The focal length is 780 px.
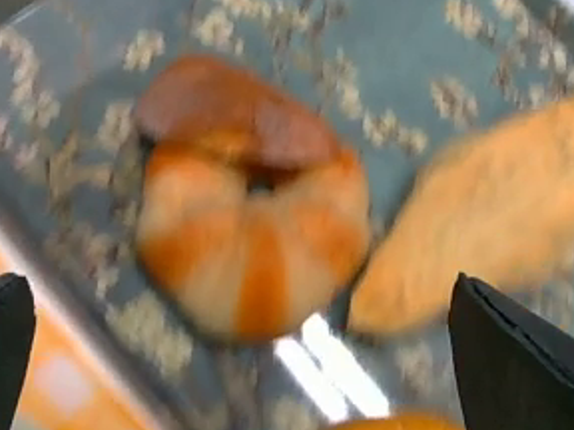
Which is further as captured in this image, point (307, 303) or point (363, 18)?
point (363, 18)

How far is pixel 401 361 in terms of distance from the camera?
1.237 ft

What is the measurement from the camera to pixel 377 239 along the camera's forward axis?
1.275 feet

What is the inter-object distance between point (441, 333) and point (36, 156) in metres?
0.217

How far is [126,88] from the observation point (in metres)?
0.398

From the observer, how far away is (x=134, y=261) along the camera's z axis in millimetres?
375

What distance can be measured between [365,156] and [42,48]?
0.575 feet

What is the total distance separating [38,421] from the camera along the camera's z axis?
343mm

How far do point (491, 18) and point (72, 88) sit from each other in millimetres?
233

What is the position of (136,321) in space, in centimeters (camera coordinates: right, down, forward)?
(-7.1, 5.0, 36.8)

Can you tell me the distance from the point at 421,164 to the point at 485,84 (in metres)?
0.062

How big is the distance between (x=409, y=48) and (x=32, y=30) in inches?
7.88

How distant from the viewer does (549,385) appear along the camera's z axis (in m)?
0.100

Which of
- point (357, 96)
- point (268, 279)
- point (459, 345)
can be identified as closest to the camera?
point (459, 345)

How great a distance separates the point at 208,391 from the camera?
0.363m

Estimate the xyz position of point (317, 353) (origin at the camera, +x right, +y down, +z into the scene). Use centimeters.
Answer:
(1.5, 6.6, 37.4)

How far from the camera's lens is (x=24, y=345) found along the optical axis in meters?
0.144

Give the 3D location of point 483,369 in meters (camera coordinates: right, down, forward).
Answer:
(0.032, 0.025, 0.130)

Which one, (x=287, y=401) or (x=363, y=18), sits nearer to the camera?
(x=287, y=401)

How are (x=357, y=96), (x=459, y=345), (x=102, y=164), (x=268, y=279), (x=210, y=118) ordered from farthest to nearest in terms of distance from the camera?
(x=357, y=96) → (x=102, y=164) → (x=210, y=118) → (x=268, y=279) → (x=459, y=345)

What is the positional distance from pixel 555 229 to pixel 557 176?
0.025m

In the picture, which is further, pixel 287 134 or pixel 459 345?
pixel 287 134

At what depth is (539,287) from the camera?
396 millimetres
